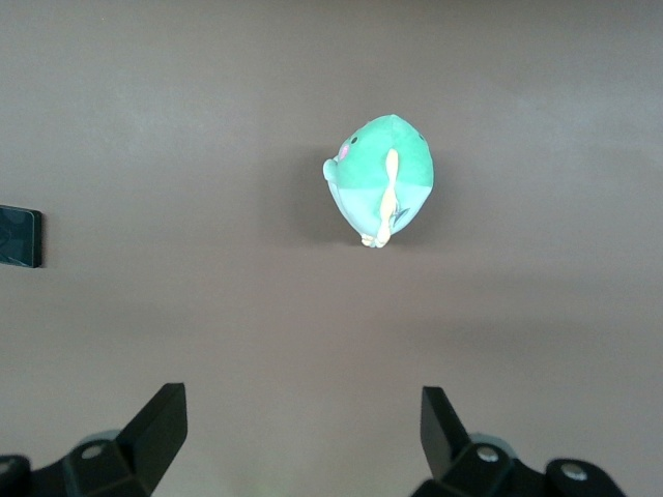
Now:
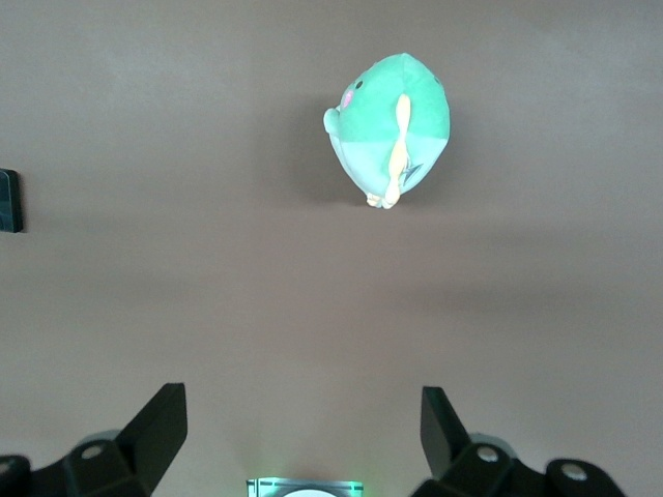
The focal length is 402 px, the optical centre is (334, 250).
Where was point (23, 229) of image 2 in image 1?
[41, 264]
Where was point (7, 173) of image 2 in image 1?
[33, 213]
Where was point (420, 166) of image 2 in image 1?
[407, 210]
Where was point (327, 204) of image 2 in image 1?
[325, 244]
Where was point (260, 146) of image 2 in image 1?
[265, 191]
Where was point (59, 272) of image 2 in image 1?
[72, 306]
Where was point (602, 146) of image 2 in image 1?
[573, 193]
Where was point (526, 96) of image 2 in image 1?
[503, 149]
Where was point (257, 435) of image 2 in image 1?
[254, 470]
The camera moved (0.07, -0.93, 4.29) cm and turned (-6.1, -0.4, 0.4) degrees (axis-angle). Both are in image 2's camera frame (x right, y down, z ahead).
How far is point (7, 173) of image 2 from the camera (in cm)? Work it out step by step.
Same point in image 1: (33, 213)
Lens distortion: small
Without the rotation = (33, 213) rotated by (6.1, 0.4, -0.4) degrees = (32, 172)
Shift in x = 32 - 7 = 25 px
Pixels from centre = 32 - 334 = -302 px
Depth = (focal length * move right - pixels from centre * move ahead) / shift = (402 * 0.07 - (-302) * 4.29) / 25 = (28.14 - (-1295.58)) / 25 = 1323.72 / 25 = 52.9 cm
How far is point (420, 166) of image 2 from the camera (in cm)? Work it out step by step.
Same point in image 1: (407, 210)
Lens distortion: small
Without the rotation = (407, 210) rotated by (6.1, 0.4, -0.4) degrees = (411, 166)
Shift in x = 411 - 420 = -9 px, too small to triangulate
Depth: about 34.8 cm
